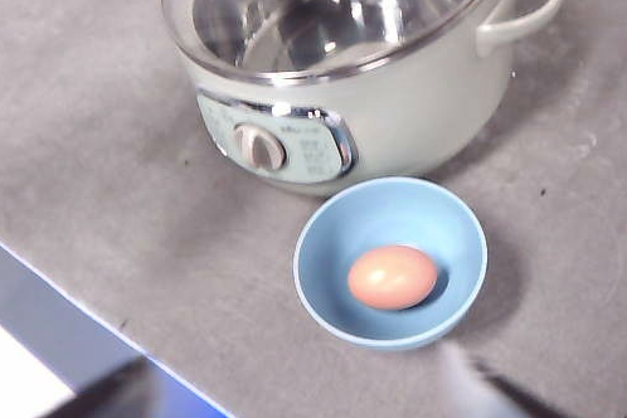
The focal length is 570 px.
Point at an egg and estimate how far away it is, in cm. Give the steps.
Location: (392, 277)
Opposite edges: (348, 277), (436, 277)
Size in pixels = 436 - 348 = 88 px
Physical size ≈ 5.7 cm
Distance = focal length · physical size / size in pixels = 570 · 5.7 / 88 = 36.9 cm
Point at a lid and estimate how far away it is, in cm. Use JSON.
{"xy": [283, 20], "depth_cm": 47.8}
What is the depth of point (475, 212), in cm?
41.6
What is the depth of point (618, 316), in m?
0.354
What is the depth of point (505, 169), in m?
0.427
